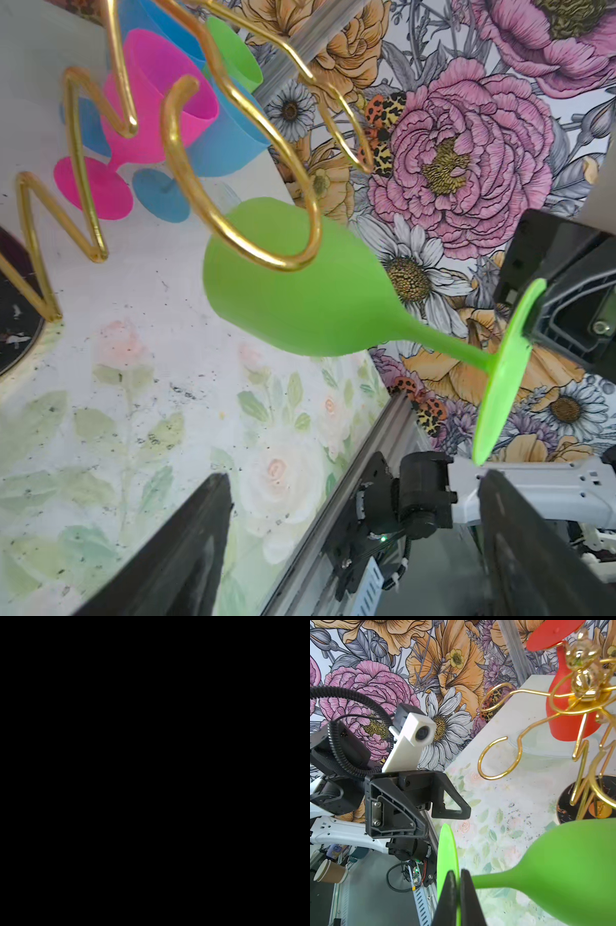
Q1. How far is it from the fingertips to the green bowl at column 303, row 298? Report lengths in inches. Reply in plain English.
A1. Measured at the fingertips, my distance to the green bowl at column 303, row 298 is 3.9 inches.

